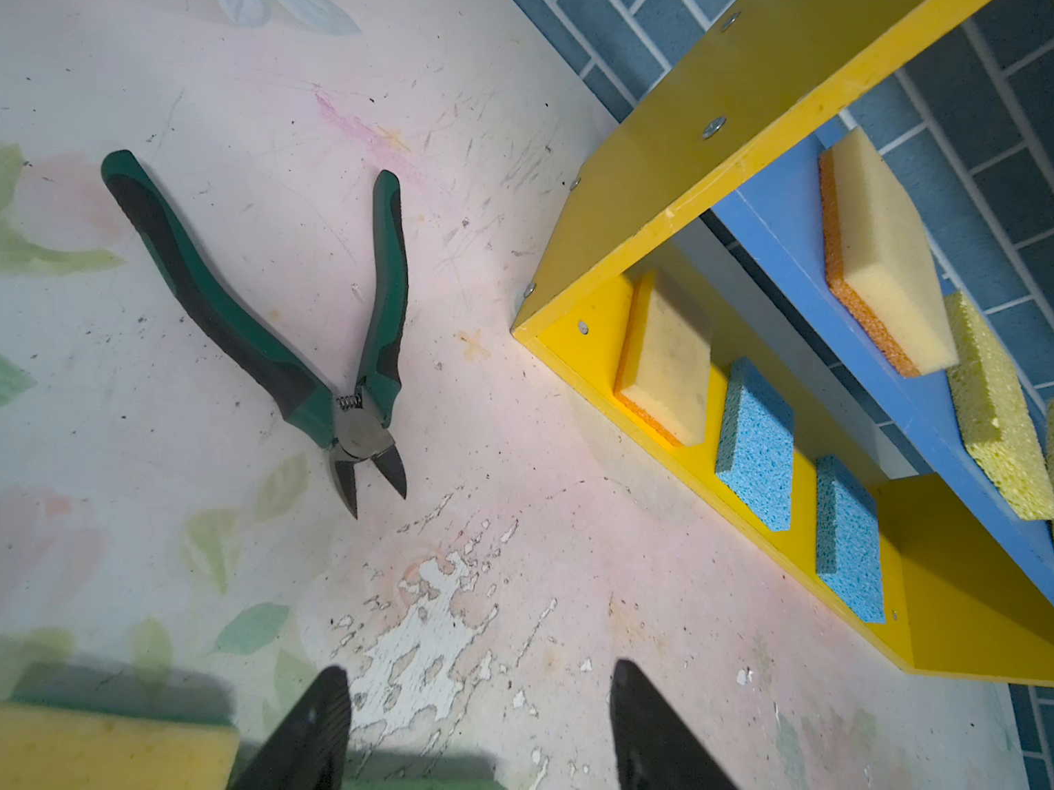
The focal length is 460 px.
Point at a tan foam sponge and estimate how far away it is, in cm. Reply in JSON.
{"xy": [881, 275], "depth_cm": 19.9}
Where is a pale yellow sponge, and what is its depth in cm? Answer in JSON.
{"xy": [1000, 441], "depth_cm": 24.3}
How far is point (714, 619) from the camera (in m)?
0.327
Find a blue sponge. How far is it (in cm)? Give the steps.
Position in the image: (752, 467)
Edges: (752, 511), (758, 370)
Apparent size = sqrt((758 - 752)^2 + (511 - 370)^2) = 141 px
Actual size ≈ 12.1 cm
Depth = focal length * actual size / apparent size = 460 * 12.1 / 141 = 39.5 cm
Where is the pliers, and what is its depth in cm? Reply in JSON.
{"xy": [344, 423], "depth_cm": 21.0}
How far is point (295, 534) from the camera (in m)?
0.200
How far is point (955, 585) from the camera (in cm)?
44.8
